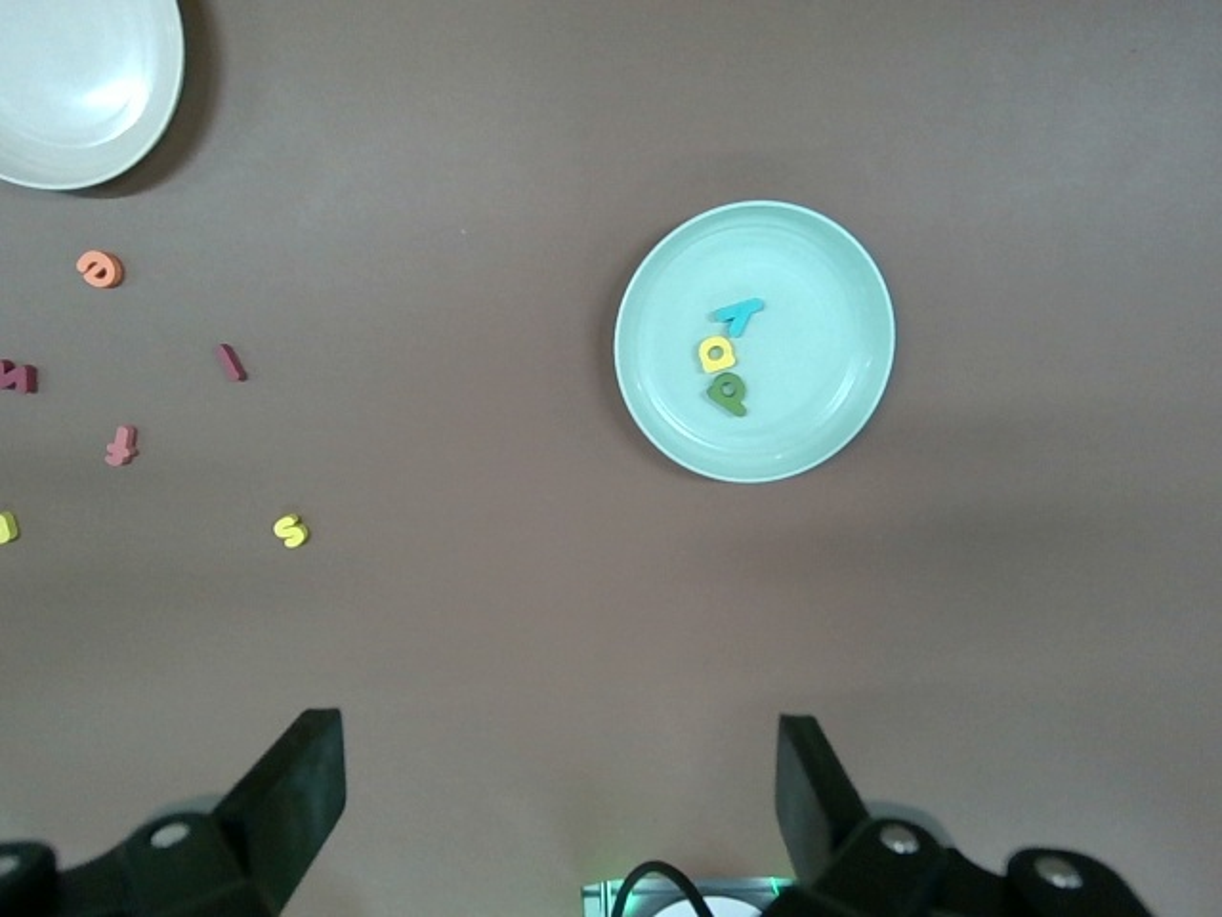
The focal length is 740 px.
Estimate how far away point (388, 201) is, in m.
0.52
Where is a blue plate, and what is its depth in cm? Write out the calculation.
Position in the image: (808, 377)
Opposite edges: (654, 442), (855, 241)
Apparent size = sqrt((855 - 654)^2 + (442 - 241)^2) = 284 px
Physical size ≈ 19.7 cm
Depth = focal length * physical size / apparent size = 740 * 19.7 / 284 = 51.3 cm
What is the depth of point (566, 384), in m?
0.56
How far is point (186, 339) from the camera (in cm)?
54.9
